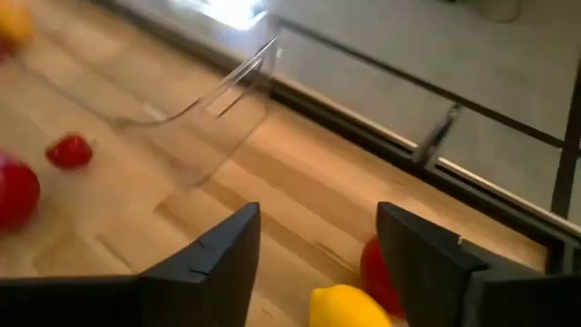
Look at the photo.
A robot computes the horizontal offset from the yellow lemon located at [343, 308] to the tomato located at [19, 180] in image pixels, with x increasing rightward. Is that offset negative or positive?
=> negative
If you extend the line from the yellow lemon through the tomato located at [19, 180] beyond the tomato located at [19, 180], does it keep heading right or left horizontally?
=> left
